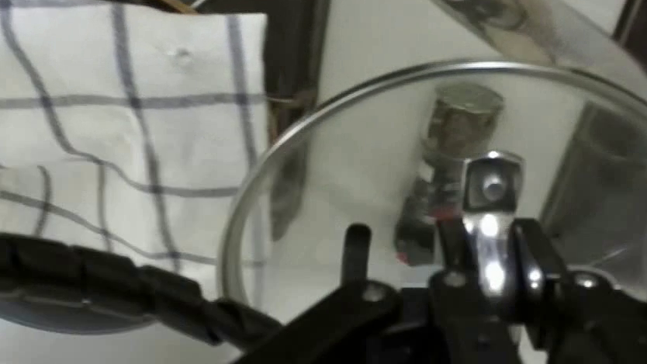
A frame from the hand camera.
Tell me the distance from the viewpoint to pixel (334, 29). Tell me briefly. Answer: The distance between the lens and pixel (334, 29) is 346 millimetres.
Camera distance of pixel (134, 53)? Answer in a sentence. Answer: By my estimate, pixel (134, 53) is 212 millimetres from the camera.
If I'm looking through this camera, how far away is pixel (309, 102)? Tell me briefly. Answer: Pixel (309, 102) has a depth from the camera of 370 millimetres.
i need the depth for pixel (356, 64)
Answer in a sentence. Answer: In this image, the depth of pixel (356, 64) is roughly 355 millimetres.
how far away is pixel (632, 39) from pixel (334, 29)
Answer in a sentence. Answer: A straight line from pixel (334, 29) to pixel (632, 39) would be 178 millimetres long.
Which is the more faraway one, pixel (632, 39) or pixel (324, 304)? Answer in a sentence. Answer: In terms of distance to the camera, between pixel (632, 39) and pixel (324, 304) the larger belongs to pixel (632, 39).
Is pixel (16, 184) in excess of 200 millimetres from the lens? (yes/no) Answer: yes
